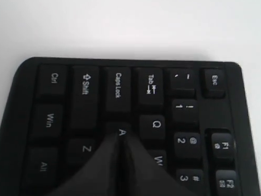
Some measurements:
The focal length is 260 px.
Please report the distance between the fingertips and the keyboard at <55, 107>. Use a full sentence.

The distance separating the keyboard at <55, 107> from the fingertips is 49 mm.

